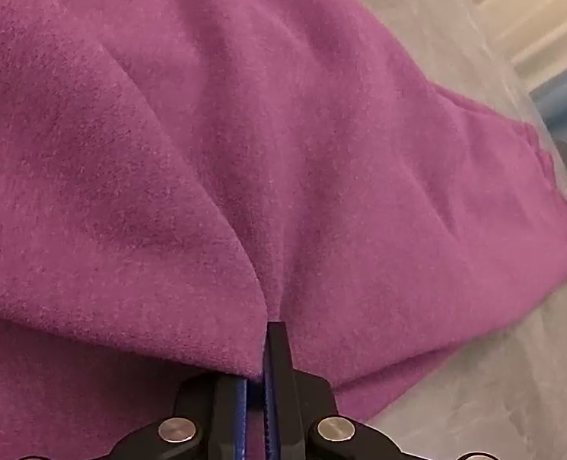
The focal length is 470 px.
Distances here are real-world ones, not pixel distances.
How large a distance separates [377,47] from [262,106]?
0.304 ft

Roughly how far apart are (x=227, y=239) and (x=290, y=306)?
0.038m

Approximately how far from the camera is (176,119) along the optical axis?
0.140 m

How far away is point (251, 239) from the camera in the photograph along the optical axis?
13.7 cm

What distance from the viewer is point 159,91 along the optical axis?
0.139 m

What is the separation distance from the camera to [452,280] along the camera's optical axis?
7.94 inches

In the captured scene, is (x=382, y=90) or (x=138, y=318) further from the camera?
(x=382, y=90)

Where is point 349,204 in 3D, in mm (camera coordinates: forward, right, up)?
(167, 24, 9)

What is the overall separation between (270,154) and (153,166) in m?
0.056

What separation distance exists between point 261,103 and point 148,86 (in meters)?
0.039

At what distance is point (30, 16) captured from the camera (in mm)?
83

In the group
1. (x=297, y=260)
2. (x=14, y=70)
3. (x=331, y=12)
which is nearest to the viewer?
(x=14, y=70)

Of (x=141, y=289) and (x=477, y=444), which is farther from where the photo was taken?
(x=477, y=444)

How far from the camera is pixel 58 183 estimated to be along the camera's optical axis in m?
0.091

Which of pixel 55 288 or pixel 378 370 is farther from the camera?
pixel 378 370

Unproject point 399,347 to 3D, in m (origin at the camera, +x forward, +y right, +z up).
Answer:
(0.163, 0.042, -0.043)

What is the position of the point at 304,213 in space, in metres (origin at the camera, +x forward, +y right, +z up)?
(0.159, 0.007, 0.006)

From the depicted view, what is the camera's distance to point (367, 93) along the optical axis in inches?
7.61

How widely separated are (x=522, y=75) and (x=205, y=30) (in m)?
1.787

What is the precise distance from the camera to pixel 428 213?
20.4 cm

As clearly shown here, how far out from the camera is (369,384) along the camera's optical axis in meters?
0.163

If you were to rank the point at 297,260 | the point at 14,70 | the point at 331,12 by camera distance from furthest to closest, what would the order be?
the point at 331,12 → the point at 297,260 → the point at 14,70

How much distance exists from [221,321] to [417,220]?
11.9 centimetres
